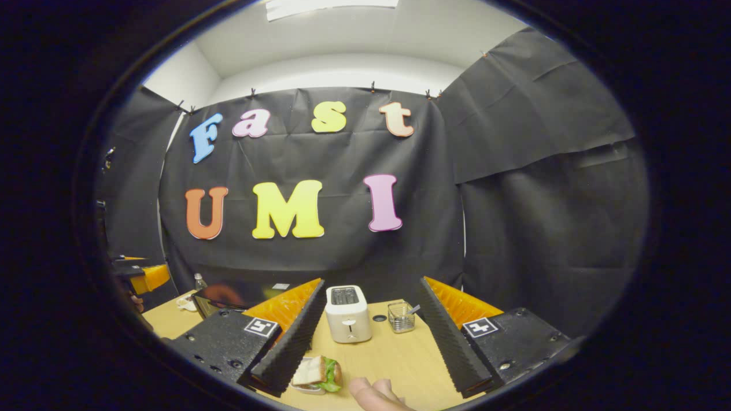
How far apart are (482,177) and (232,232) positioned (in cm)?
128.9

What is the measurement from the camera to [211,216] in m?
0.735

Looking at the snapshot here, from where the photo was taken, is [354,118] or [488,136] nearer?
[488,136]

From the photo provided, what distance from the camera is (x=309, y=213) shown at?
874mm

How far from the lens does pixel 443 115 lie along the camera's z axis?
3.388 ft

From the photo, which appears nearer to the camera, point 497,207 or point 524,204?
point 524,204

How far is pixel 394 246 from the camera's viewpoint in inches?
36.00

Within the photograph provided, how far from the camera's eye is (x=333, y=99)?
98.7 cm

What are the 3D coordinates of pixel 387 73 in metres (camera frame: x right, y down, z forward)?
(0.178, -1.226, 1.146)

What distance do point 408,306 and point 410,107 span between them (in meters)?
1.257

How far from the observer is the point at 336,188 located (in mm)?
914

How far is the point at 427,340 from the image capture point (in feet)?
1.325

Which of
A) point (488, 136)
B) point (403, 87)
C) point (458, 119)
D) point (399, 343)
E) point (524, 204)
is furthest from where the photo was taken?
point (403, 87)

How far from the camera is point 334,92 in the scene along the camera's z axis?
0.990m

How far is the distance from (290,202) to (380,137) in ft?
2.057

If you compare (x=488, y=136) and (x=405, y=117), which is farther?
(x=405, y=117)

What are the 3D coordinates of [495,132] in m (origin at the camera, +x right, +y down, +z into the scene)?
(0.604, -0.393, 0.650)

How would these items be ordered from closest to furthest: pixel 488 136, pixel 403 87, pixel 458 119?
pixel 488 136
pixel 458 119
pixel 403 87

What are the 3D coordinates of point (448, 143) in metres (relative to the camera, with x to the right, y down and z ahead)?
(0.514, -0.439, 1.020)

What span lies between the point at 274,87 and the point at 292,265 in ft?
4.362

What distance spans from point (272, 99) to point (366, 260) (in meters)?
1.245

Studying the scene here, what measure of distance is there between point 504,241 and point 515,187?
0.934ft

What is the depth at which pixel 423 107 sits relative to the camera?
3.476 feet
